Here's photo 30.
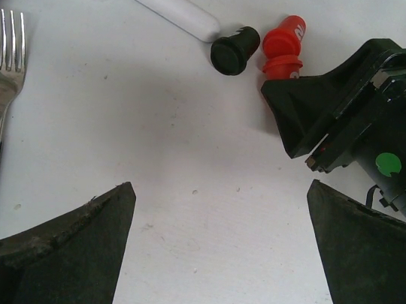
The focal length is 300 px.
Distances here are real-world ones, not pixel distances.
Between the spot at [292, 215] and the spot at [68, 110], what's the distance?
0.214 metres
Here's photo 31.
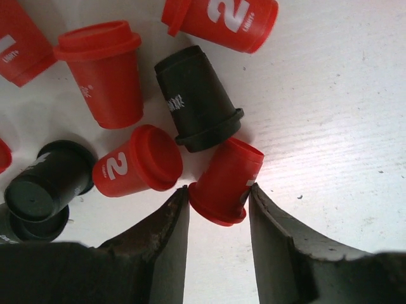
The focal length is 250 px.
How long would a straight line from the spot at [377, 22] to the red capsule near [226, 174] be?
0.103 metres
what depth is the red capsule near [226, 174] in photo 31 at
0.127 metres
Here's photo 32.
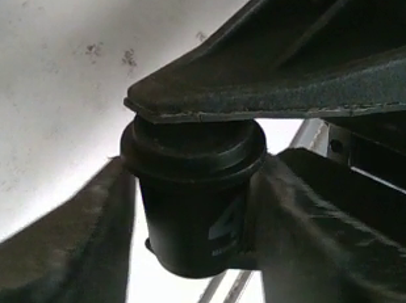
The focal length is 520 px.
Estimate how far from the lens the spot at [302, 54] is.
0.133 metres
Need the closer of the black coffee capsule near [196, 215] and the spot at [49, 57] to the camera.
The black coffee capsule near [196, 215]
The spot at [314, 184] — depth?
0.170 metres
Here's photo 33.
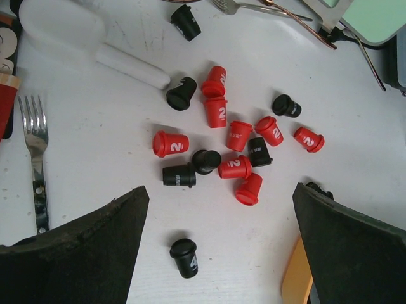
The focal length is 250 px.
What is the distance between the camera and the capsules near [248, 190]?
0.362 metres
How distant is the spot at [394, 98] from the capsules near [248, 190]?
0.442 metres
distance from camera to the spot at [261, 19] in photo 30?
0.300 metres
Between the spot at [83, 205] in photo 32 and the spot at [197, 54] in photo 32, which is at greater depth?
The spot at [197, 54] in photo 32
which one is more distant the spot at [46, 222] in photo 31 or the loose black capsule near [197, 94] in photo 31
The spot at [46, 222] in photo 31
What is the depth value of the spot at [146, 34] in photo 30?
0.267 metres
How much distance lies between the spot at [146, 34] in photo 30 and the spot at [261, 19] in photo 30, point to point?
0.119 metres
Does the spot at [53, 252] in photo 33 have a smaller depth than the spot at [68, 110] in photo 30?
Yep
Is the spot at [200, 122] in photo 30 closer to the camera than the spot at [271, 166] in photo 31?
Nope
